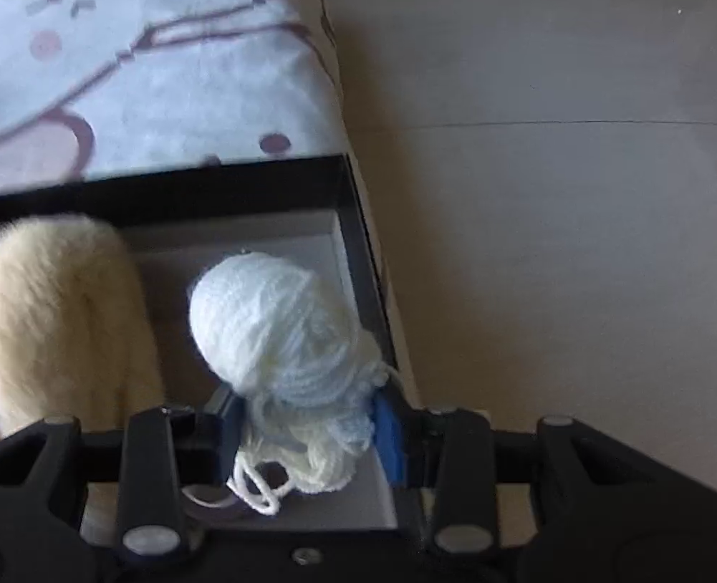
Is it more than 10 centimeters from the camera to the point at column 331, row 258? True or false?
True

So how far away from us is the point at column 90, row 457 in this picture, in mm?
Roughly 83 millimeters from the viewpoint.

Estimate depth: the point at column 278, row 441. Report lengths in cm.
12.4 centimeters from the camera.

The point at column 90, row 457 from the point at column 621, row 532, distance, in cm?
8.5 centimeters or so.

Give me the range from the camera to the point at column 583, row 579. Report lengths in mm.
Roughly 50 millimeters.

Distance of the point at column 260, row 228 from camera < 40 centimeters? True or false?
True

